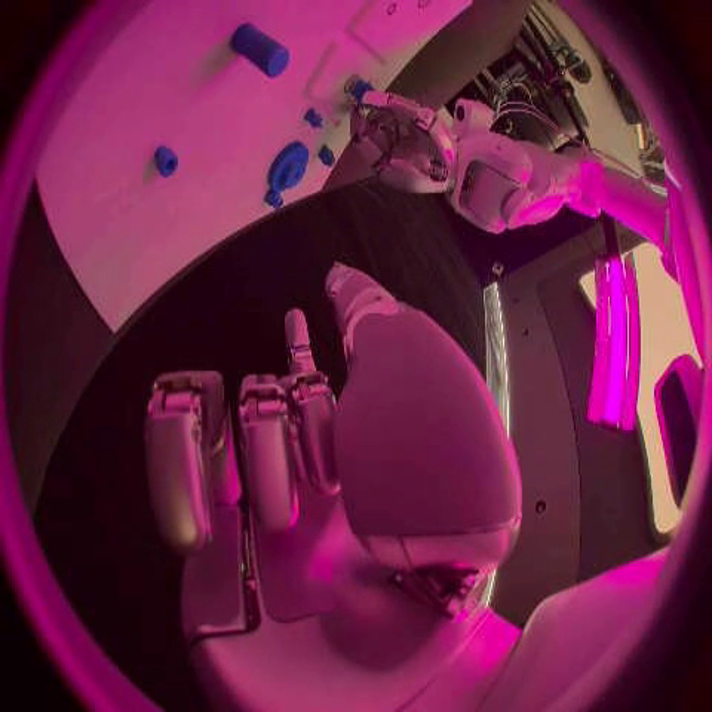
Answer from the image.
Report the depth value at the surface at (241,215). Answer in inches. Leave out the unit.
8.4
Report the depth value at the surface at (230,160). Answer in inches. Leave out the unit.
5.1
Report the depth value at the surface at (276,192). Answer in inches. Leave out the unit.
8.7
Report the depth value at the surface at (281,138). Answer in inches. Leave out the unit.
6.3
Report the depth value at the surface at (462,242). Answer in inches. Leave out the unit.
77.9
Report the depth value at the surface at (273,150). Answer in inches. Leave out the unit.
6.6
